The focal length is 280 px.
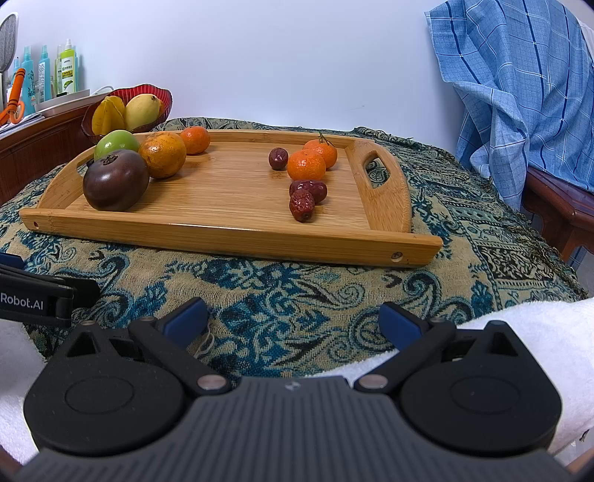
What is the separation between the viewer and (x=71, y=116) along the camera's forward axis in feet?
1.412

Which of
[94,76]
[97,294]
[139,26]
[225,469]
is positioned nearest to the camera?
[225,469]

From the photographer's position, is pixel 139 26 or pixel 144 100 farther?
pixel 139 26

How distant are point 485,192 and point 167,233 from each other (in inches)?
17.25

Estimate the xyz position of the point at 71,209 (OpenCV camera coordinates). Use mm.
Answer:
(-227, -28, 213)

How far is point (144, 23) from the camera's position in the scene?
52.5cm

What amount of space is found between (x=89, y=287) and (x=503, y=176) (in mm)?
656

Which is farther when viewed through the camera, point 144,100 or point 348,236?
point 144,100

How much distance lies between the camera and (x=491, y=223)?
258 millimetres

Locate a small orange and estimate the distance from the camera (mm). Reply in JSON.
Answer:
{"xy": [196, 139], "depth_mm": 316}

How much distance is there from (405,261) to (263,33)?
0.675 m

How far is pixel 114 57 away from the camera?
574 mm

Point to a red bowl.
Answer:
(163, 96)

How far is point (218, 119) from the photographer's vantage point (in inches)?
18.74

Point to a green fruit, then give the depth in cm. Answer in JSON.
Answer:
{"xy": [115, 143], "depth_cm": 23.8}

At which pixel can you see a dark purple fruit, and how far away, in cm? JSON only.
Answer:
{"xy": [115, 180], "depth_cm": 18.8}

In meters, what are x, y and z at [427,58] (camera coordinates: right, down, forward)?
(0.353, -0.474, 0.556)

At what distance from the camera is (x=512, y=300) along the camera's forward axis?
6.36 inches

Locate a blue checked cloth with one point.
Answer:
[520, 85]

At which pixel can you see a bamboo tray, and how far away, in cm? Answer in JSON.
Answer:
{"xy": [230, 237], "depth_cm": 17.3}

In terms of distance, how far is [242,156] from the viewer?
32.6 cm

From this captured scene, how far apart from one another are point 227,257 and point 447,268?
0.162 m

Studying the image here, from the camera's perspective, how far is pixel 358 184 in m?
0.273
